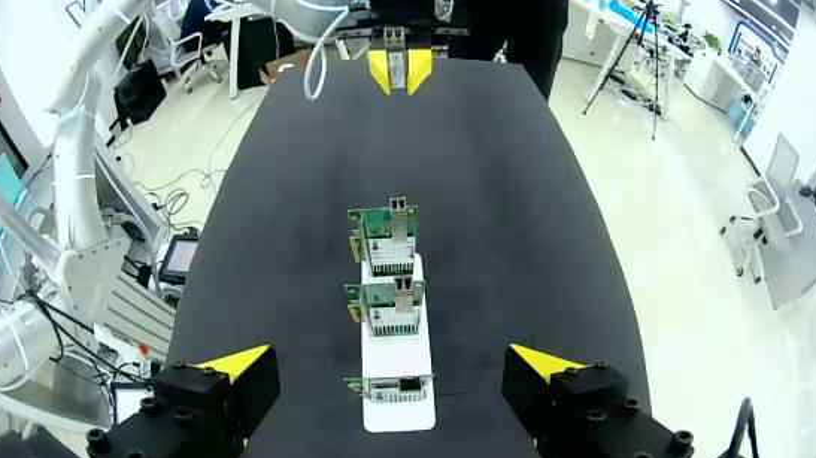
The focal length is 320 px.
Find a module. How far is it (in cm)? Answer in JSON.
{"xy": [384, 231], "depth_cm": 31.5}
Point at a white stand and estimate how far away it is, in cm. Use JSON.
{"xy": [394, 355], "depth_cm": 35.3}
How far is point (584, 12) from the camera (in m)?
2.21
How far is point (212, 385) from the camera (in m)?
0.06
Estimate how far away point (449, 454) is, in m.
0.29
